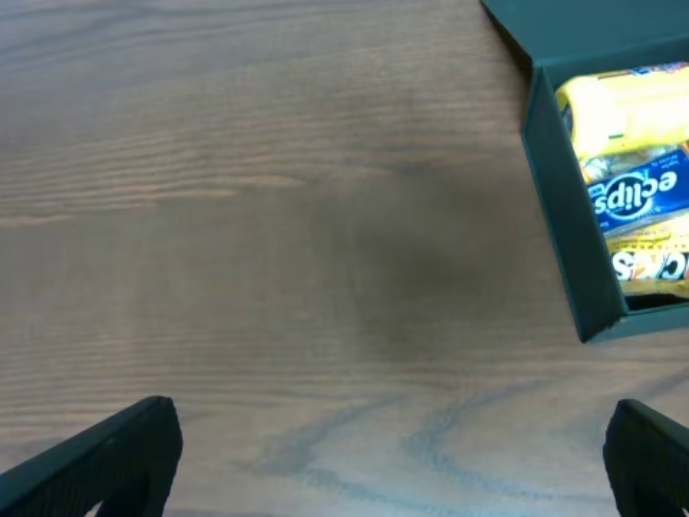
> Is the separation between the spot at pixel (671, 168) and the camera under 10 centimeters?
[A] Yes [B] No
B
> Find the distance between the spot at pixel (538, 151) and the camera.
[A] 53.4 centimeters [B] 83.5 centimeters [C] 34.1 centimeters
C
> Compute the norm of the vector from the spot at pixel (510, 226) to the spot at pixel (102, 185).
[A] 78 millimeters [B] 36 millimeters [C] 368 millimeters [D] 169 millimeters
C
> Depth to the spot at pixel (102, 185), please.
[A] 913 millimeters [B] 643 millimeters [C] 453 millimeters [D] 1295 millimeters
C
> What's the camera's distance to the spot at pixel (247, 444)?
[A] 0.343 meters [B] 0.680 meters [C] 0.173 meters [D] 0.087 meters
A
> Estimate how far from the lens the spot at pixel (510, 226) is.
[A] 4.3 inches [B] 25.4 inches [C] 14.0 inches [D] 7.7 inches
C
